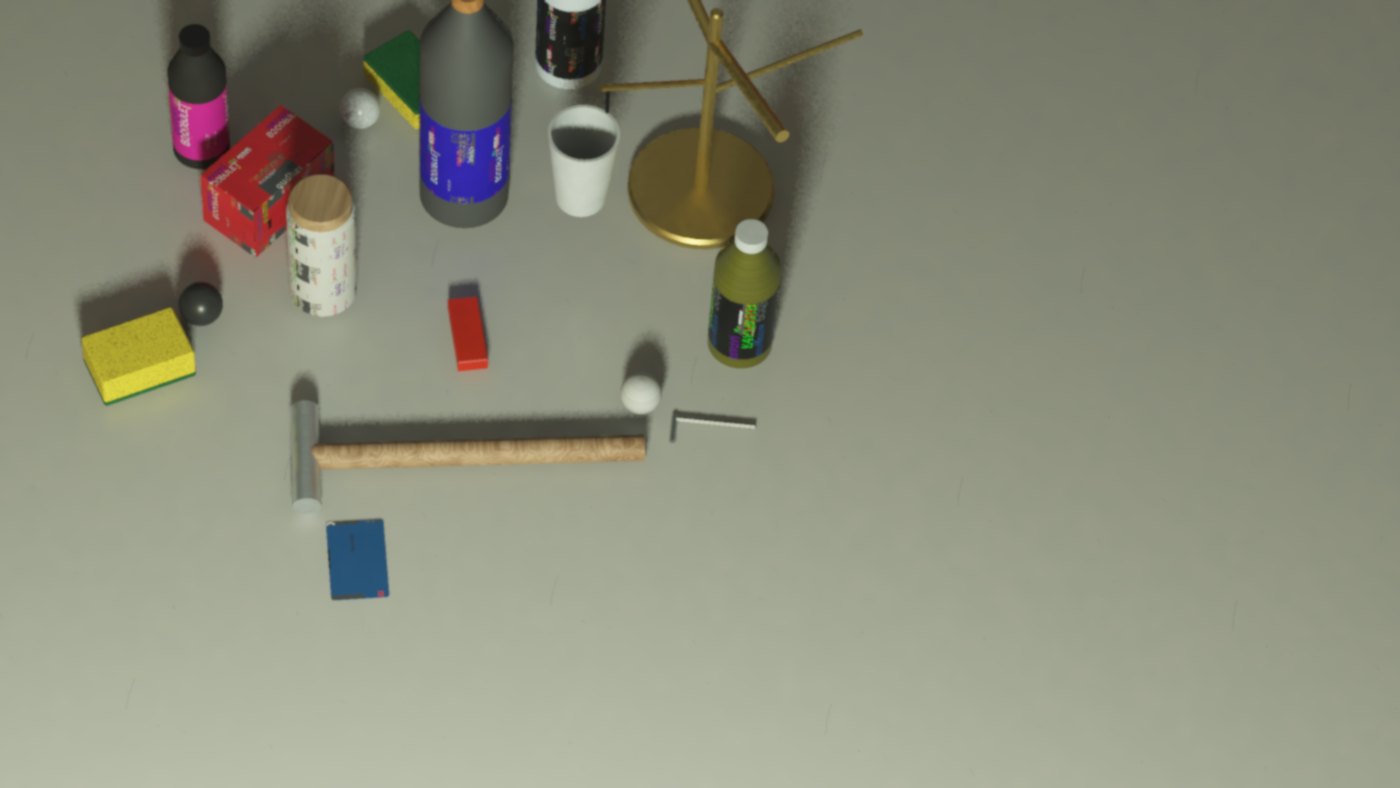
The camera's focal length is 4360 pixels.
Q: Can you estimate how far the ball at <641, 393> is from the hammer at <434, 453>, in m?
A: 0.20
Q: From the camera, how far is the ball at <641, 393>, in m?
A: 4.13
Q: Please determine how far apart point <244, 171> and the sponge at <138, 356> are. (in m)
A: 0.22
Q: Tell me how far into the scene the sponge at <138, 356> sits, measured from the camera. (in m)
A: 4.12
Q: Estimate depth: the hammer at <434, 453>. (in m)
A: 4.09
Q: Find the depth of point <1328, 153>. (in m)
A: 4.38
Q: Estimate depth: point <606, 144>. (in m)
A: 4.15
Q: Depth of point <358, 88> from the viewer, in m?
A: 4.32
